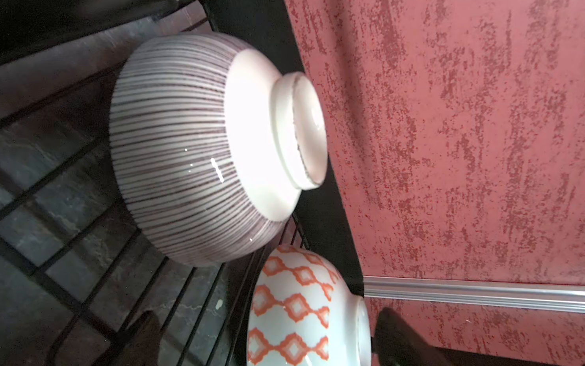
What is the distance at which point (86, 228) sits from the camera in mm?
102

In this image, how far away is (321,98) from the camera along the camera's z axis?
0.402m

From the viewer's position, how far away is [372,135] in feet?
1.394

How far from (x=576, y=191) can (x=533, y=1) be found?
0.273 meters

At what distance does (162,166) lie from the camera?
86 millimetres

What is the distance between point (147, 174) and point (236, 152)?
3.1 centimetres

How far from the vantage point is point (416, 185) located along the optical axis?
47.0cm

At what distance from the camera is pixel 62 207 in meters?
0.095

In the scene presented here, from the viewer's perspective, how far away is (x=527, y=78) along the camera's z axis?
338 millimetres

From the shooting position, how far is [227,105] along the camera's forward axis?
0.306 feet

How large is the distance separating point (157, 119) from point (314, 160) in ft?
0.221

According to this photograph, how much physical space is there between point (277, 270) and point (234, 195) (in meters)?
0.097

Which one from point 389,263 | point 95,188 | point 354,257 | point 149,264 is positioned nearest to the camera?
point 95,188

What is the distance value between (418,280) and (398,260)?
0.077m

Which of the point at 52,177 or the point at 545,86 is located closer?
the point at 52,177

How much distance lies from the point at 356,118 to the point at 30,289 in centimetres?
39.7

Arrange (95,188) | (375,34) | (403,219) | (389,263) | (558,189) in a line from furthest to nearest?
(389,263)
(403,219)
(558,189)
(375,34)
(95,188)

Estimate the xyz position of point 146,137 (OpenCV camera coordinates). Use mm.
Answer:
(-50, -15, 85)

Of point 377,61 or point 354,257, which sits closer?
point 354,257

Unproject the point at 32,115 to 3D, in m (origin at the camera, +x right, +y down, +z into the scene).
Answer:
(-0.097, -0.023, 0.088)

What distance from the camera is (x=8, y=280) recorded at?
79mm

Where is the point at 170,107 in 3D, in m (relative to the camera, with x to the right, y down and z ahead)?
(-0.042, -0.024, 0.086)
